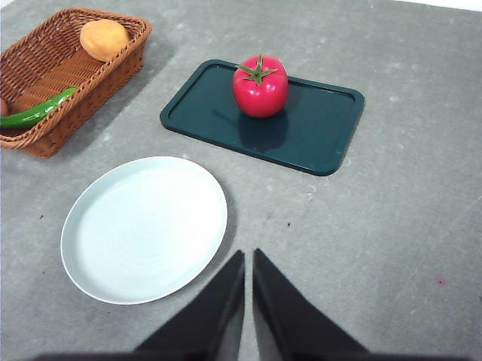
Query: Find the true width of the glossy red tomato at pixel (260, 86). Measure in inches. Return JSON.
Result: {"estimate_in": 2.9}
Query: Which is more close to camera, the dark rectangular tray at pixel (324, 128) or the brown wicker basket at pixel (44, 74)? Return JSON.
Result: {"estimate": "dark rectangular tray"}
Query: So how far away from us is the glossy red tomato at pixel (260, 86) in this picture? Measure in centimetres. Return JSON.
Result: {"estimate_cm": 43.8}
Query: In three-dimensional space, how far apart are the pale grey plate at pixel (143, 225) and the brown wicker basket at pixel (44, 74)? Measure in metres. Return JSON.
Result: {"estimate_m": 0.368}
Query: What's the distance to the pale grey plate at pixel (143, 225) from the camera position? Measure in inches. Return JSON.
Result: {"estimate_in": 15.5}
